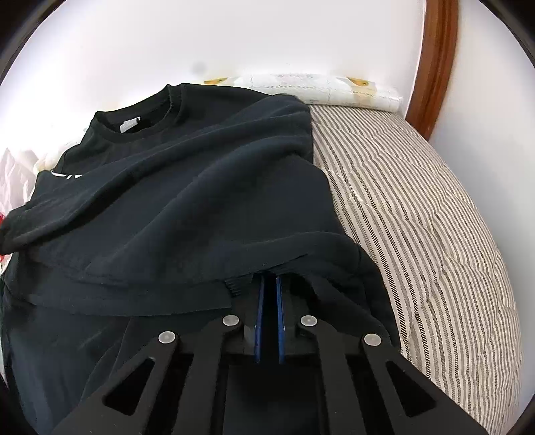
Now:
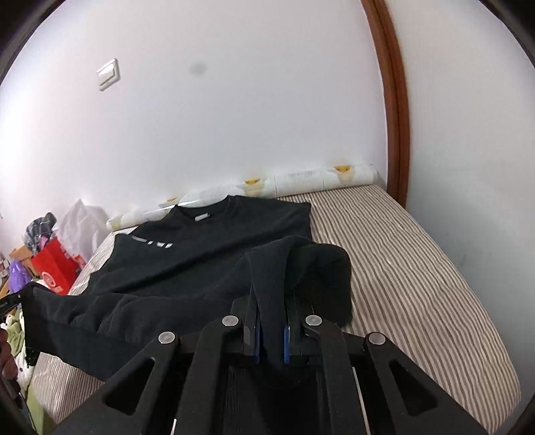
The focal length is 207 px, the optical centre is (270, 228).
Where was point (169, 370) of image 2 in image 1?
on the gripper
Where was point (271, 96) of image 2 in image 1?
out of view
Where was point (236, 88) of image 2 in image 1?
out of view
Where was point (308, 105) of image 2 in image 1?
out of view
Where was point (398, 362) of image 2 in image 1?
on the gripper
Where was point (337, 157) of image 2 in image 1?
[350, 66]
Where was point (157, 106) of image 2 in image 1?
out of view
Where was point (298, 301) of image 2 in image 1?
on the gripper
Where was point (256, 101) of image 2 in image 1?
out of view
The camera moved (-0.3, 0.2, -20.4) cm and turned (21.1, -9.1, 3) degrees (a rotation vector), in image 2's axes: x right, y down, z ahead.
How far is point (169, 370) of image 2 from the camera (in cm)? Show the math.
Match in image 1: it moves with the camera, so can't triangulate
Estimated depth ≈ 5.0 cm
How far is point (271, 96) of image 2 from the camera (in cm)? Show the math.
Match in image 1: out of view, so can't triangulate
Estimated depth ≈ 47.4 cm
